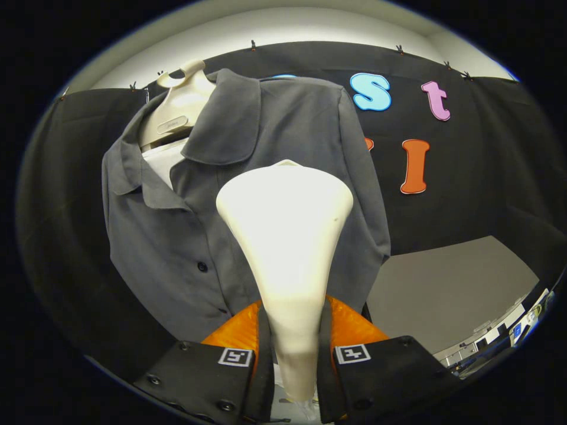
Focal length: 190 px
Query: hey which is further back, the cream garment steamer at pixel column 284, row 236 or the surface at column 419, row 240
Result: The surface at column 419, row 240
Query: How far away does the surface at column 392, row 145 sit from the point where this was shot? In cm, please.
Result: Roughly 73.9 centimeters
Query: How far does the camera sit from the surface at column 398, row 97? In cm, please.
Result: Roughly 62.4 centimeters
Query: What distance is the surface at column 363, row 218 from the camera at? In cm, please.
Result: Roughly 21.9 centimeters
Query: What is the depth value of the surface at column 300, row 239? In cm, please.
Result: Roughly 11.5 centimeters
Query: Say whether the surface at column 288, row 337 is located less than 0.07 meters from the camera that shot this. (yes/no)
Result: No
